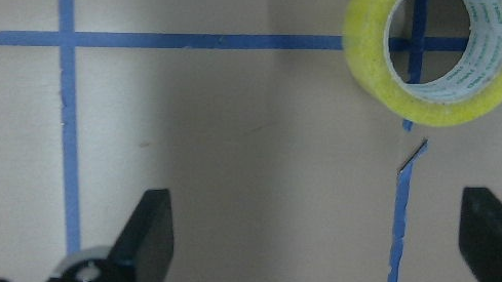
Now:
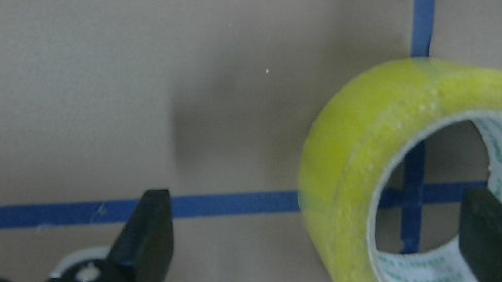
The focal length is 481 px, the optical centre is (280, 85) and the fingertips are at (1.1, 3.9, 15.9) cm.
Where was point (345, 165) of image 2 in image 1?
out of view
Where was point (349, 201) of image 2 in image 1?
[374, 19]
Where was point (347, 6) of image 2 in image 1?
out of view
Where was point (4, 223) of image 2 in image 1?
[165, 43]
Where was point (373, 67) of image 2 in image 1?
out of view
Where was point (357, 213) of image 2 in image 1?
[378, 27]
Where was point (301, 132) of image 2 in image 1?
out of view
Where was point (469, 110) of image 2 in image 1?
out of view
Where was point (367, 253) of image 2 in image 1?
[383, 52]
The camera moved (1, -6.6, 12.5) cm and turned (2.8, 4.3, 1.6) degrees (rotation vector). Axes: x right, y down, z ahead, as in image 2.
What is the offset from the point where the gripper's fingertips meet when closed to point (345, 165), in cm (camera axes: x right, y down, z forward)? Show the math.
Match in image 1: out of view, so can't triangulate
Estimated depth ≈ 16.6 cm
Right of the camera = (x - centre x) · depth / focal length = (345 - 280) · 16.6 / 481 = 2.2 cm
Down from the camera = (y - centre y) · depth / focal length = (165 - 85) · 16.6 / 481 = 2.8 cm
From the fingertips = (right, down, depth) - fingertips = (2.2, 2.8, 16.6) - (1.1, 3.9, 15.9) = (1.1, -1.1, 0.7) cm
Between the fingers? maybe
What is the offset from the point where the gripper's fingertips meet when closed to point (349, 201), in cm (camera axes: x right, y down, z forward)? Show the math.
Match in image 1: (374, 19)
Lens distortion: small
Without the rotation = (374, 19) rotated by (-2.8, -4.3, -1.6) degrees = (335, 41)
Disparity in y = 41 - 201 = -160 px
Pixels from centre = 41 - 85 = -44 px
Depth = (focal length · move down - pixels from centre · move ahead) / disparity = (481 · (-6.6) - (-44) · 12.5) / (-160) = (-3174.6 - (-550)) / (-160) = -2624.6 / (-160) = 16.4 cm
Right of the camera = (x - centre x) · depth / focal length = (349 - 280) · 16.4 / 481 = 2.4 cm
Down from the camera = (y - centre y) · depth / focal length = (201 - 85) · 16.4 / 481 = 4.0 cm
From the fingertips = (right, down, depth) - fingertips = (2.4, 4.0, 16.4) - (1.1, 3.9, 15.9) = (1.3, 0.1, 0.5) cm
Between the fingers? yes
